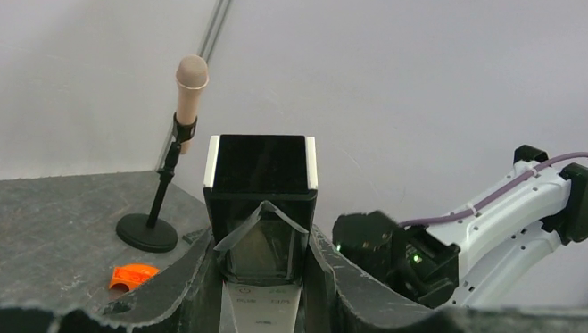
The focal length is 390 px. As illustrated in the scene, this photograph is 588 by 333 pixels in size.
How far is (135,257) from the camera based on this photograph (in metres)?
0.627

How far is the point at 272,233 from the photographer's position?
112mm

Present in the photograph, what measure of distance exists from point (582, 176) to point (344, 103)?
51.5 centimetres

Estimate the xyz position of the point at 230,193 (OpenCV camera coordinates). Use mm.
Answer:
(-17, 7, 101)

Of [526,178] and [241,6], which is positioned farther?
[241,6]

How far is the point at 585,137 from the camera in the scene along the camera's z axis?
744 mm

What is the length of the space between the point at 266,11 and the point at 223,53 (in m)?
0.154

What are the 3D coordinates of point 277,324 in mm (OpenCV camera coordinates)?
(-7, 65, 156)

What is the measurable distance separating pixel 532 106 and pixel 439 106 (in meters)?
0.166

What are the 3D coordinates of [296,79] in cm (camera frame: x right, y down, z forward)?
(0.4, -21.2, 94.6)

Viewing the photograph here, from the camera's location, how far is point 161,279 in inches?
3.51

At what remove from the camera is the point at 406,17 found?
0.852m

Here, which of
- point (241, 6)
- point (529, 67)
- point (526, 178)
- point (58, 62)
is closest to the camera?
point (526, 178)

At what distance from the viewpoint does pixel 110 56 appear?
792 millimetres

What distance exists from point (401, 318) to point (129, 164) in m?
1.024

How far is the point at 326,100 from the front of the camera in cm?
92.0

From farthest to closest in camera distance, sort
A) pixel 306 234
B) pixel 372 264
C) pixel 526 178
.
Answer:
pixel 526 178 > pixel 372 264 > pixel 306 234

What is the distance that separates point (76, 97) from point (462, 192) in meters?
0.821

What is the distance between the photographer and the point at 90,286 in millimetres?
517

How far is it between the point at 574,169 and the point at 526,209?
0.242ft

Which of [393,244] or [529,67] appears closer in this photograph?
[393,244]

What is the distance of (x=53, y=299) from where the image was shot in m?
0.464

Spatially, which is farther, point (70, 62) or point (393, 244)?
point (70, 62)
